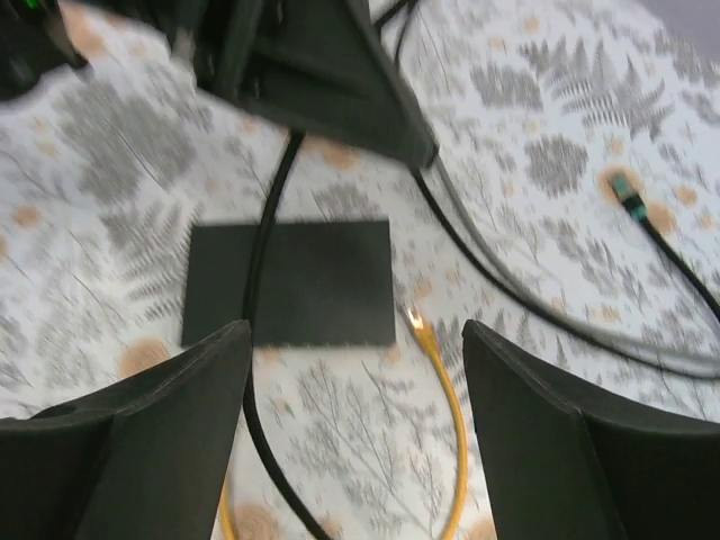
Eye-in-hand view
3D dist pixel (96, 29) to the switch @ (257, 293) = 0.34 m
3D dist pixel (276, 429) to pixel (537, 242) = 0.26 m
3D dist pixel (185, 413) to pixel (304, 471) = 0.25 m
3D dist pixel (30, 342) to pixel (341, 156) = 0.30 m
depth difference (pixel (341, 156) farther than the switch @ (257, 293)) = 0.06 m
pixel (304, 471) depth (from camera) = 0.32 m
